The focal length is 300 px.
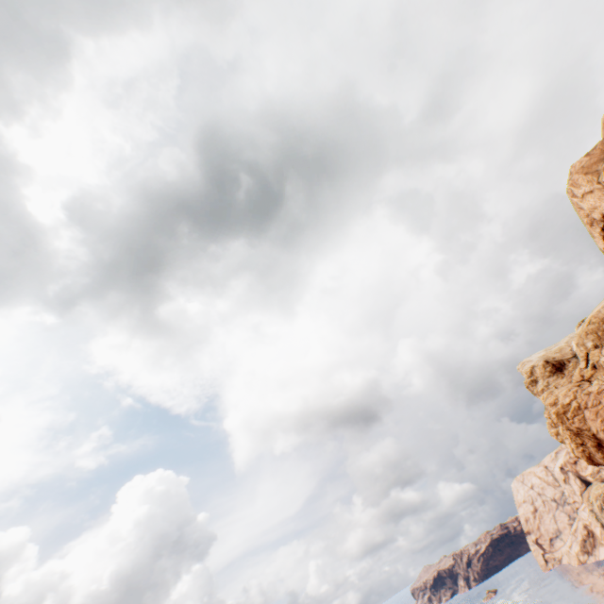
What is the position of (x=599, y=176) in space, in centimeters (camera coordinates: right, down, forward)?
(1564, -662, 1587)

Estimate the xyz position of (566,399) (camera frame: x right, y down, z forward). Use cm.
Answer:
(4777, 1763, 5450)

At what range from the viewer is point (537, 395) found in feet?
221

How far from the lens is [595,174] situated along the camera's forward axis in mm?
16625

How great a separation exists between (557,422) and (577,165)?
184 feet

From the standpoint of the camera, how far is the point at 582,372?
56.8 metres

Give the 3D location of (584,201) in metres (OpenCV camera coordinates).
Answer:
(16.22, -5.77, 17.33)

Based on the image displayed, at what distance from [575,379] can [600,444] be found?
36.7ft

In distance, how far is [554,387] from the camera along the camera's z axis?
6156 cm

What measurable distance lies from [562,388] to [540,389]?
679cm

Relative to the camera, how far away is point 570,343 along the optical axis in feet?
218

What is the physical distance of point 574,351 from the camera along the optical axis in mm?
64188

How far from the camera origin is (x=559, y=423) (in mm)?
55062

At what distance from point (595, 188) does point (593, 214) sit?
1797mm

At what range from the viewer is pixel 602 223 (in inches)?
701

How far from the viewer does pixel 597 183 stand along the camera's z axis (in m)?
15.9
